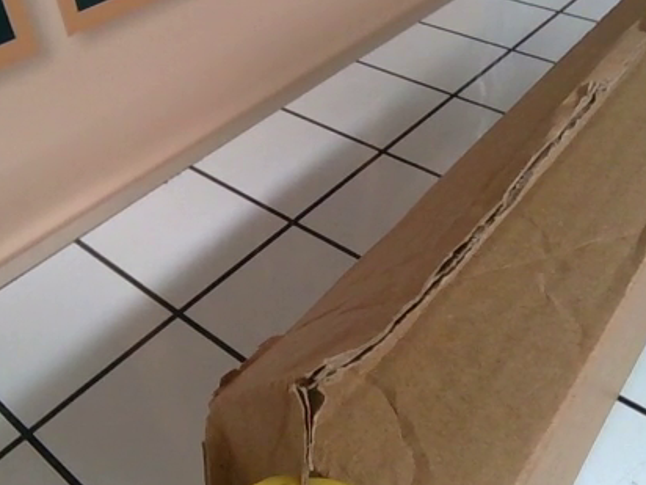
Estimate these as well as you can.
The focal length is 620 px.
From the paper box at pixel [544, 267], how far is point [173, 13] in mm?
roughly 363 mm
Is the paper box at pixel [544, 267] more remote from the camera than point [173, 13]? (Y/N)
N
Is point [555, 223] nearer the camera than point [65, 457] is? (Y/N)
Y
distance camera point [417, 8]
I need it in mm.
roughly 650 mm
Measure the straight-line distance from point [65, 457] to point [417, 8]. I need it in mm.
roughly 546 mm
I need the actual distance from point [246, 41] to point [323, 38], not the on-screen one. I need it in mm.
roughly 99 mm
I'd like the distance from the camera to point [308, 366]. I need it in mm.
roughly 99 mm
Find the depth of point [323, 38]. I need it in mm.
roughly 573 mm
